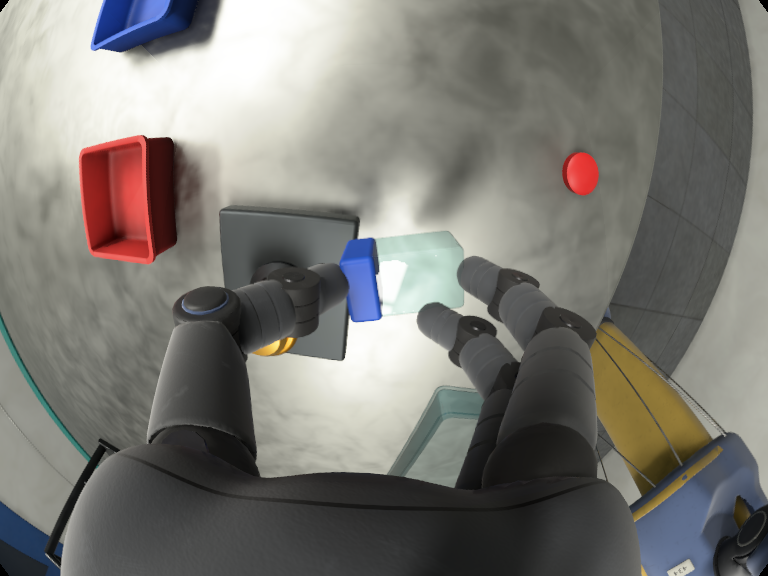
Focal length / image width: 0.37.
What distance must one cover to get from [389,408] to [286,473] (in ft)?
0.94

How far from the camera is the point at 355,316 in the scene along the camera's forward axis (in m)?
0.15

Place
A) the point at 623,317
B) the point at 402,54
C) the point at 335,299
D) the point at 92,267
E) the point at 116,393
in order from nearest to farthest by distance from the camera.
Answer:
the point at 335,299 < the point at 402,54 < the point at 92,267 < the point at 116,393 < the point at 623,317

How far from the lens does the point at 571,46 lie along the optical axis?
0.15 m

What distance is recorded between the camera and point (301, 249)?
0.22m

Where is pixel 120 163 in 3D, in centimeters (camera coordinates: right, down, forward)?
(-28.0, -13.2, 18.9)

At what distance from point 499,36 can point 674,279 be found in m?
1.97

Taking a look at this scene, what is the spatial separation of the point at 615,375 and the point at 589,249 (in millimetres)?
944

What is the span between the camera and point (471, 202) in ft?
0.73

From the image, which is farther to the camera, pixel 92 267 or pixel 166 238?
pixel 92 267

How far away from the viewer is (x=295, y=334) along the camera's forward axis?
12.0cm

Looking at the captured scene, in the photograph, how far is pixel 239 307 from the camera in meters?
0.09

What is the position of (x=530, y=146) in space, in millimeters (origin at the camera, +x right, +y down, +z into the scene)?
(125, -120, 200)

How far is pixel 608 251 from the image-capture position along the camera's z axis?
24.0cm

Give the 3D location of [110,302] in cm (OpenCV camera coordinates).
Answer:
(-38.3, 2.0, 26.8)

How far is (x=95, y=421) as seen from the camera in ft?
1.47

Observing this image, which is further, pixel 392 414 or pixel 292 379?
pixel 392 414

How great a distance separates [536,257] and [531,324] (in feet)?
0.59

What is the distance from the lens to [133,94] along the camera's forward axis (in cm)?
16.0

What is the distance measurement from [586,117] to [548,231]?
120 millimetres

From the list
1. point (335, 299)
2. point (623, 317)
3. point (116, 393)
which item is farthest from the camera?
point (623, 317)

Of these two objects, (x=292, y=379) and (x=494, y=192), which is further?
(x=292, y=379)

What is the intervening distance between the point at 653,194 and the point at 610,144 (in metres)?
1.36
